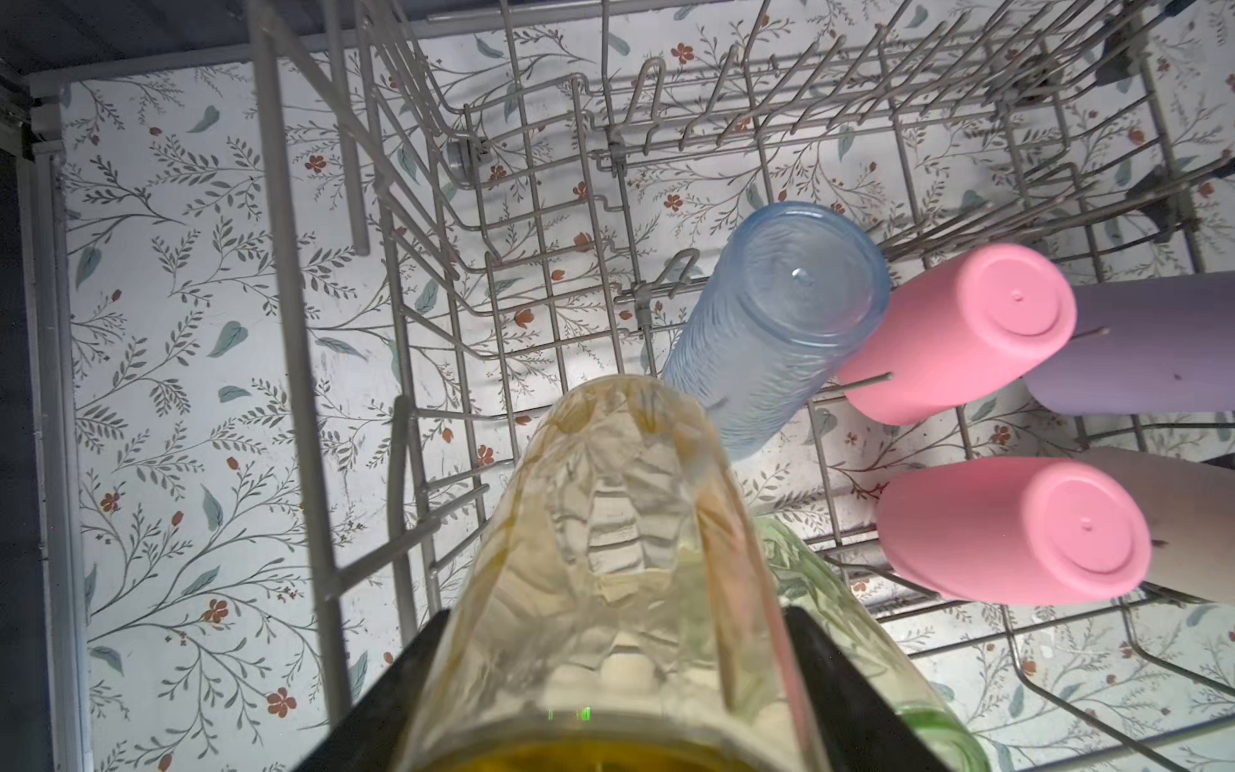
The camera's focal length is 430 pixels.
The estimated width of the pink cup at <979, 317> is 0.07 metres.
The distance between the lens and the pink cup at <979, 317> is 0.21 metres.
